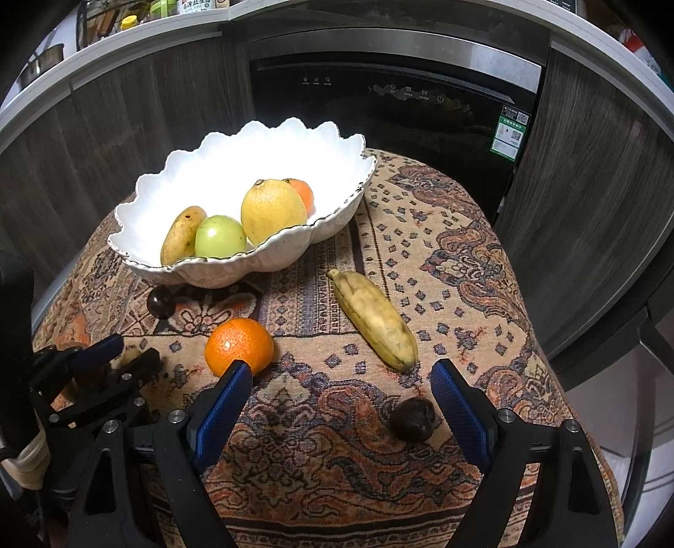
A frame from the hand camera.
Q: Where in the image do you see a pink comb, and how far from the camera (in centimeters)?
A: Pink comb not found.
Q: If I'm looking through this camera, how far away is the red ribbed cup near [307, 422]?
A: Not in frame.
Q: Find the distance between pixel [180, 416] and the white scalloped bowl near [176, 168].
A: 33.6 centimeters.
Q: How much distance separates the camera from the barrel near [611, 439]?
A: Not visible.
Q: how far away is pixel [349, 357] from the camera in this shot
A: 17.7 centimeters.
